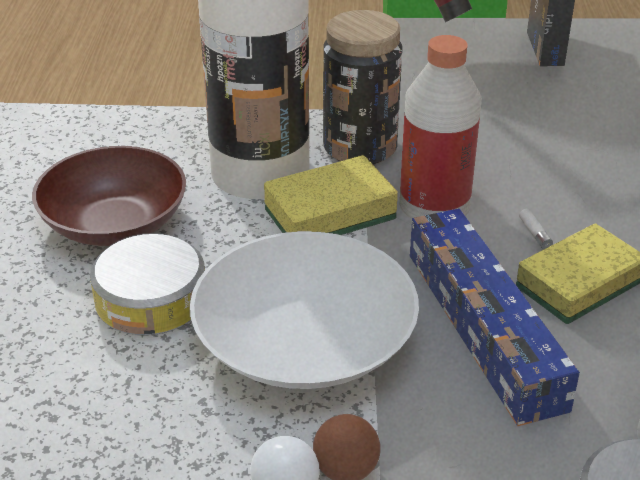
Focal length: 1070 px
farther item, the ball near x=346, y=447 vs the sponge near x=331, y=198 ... the sponge
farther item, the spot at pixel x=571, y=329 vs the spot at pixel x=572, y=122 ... the spot at pixel x=572, y=122
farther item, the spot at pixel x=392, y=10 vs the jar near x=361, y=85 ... the spot at pixel x=392, y=10
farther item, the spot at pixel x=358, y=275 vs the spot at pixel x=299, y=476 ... the spot at pixel x=358, y=275
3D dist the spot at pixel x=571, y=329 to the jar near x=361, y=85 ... 0.273 meters
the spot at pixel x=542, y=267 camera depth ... 0.812 meters
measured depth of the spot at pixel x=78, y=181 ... 0.917 meters
